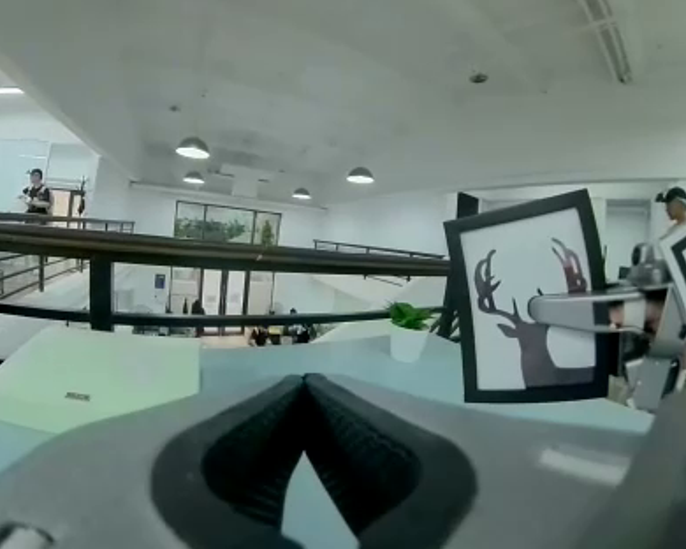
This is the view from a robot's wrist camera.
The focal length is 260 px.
Between the dark railing at [183, 263] and the spot at [155, 92], the one that comes first in depth is the dark railing at [183, 263].
In this image, the depth of the spot at [250, 23] is roughly 2.12 meters.
Subtracting the depth of the spot at [495, 254] from that of the spot at [333, 271] gives 0.60 meters.
Between the spot at [335, 71] and the spot at [250, 23], the distance is 1.34 meters.
The spot at [459, 356] is at a depth of 0.77 meters.
Between the dark railing at [183, 263] and the spot at [459, 356], the distance is 0.83 meters.
From the viewpoint of this photo, the spot at [335, 71] is 3.09 meters away.
